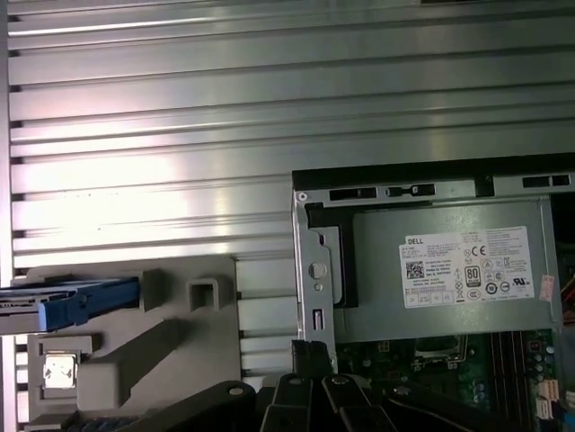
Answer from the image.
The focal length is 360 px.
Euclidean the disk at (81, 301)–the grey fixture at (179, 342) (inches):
5.7
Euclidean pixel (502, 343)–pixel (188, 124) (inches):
15.2
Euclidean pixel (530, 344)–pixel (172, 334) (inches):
13.7
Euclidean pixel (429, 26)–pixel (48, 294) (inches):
17.0
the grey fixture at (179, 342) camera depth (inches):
14.2
